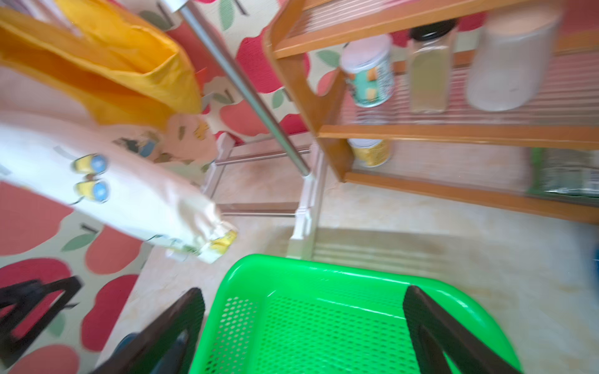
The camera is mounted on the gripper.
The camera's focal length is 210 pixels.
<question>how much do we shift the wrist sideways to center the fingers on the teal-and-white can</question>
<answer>right 83 mm</answer>
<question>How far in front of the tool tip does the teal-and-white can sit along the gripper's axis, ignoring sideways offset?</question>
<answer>242 mm</answer>
